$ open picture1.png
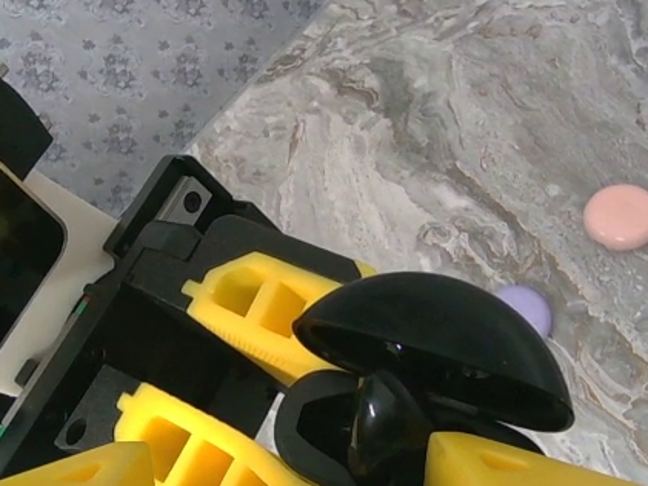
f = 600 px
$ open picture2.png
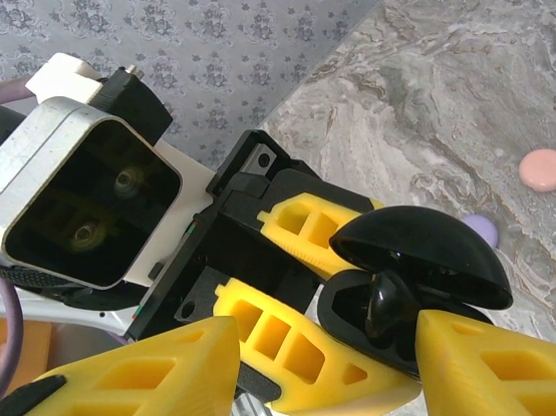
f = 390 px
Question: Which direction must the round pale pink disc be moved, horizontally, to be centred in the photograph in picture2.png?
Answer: Left.

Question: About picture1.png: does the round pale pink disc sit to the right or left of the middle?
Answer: Right.

